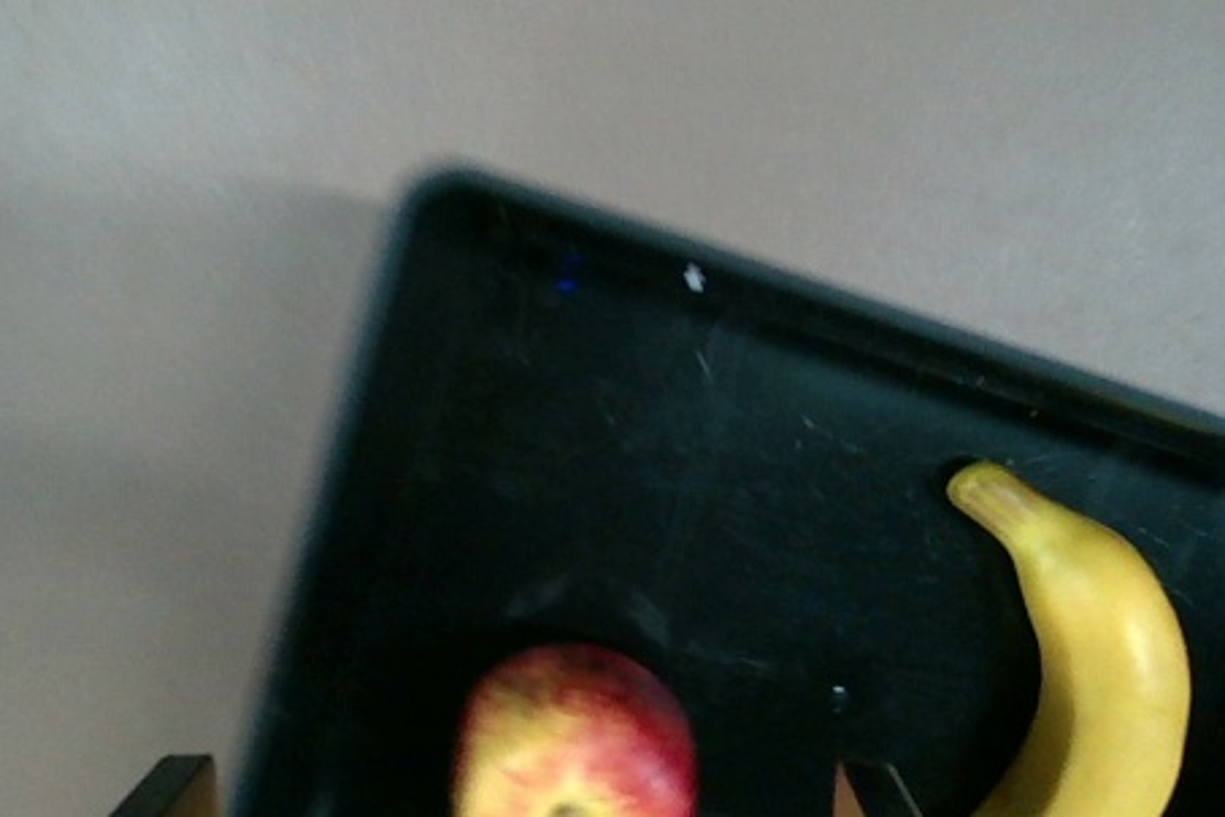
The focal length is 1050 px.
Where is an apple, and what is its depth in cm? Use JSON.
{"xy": [571, 780], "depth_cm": 27.0}
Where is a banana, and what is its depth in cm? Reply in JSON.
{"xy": [1093, 699], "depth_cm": 29.1}
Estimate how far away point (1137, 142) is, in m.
0.30
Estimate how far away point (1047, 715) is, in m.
0.31
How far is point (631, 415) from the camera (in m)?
0.32
